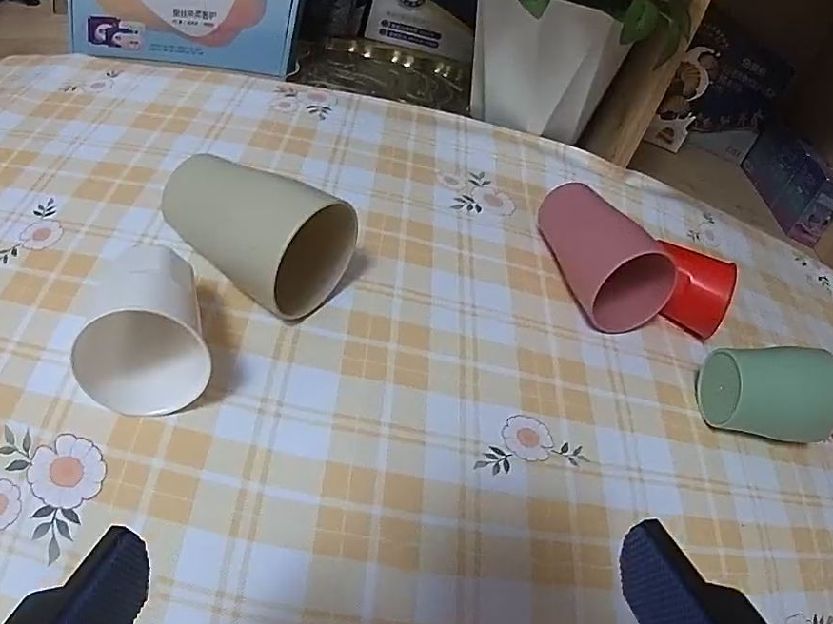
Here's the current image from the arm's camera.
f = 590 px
Euclidean distance the beige cup at [270, 231] to the flower pot at [545, 72]	35.7 centimeters.
estimated depth of the beige cup at [270, 231]	28.4 centimeters.
the beige cup at [270, 231]_width	6.2 centimeters.
farther from camera (the flower pot at [545, 72] vs the green cup at [789, 394])	The flower pot.
